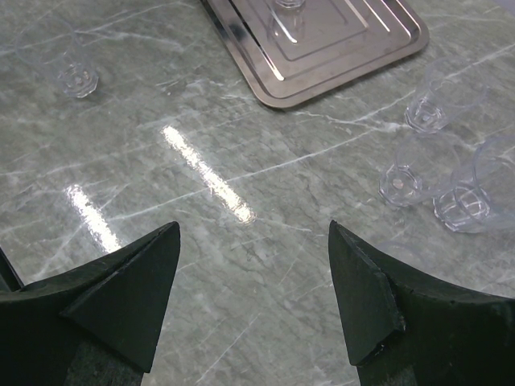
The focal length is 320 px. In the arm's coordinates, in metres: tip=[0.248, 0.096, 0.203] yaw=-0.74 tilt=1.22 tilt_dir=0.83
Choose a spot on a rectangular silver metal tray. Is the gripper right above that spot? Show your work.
Rectangular silver metal tray: pixel (294, 54)
Where the gripper would land: (258, 271)
Gap right in the image ≈ 0.045 m
Gap up in the image ≈ 0.283 m
Image right, in the arm's axes = (cos(yaw), sin(yaw)) = (cos(-0.74), sin(-0.74)) = (0.738, -0.674)
Image up, in the arm's axes = (-sin(yaw), cos(yaw)) = (0.674, 0.738)
Move = gap right · image right + gap up · image up = 0.045 · (0.738, -0.674) + 0.283 · (0.674, 0.738) = (0.224, 0.179) m
Target = tip + move = (0.248, 0.096) + (0.224, 0.179) = (0.472, 0.275) m
Length of the move = √(0.224² + 0.179²) = 0.287 m
Lined up (within 0.02 m)? 0.287 ≥ 0.02, so no
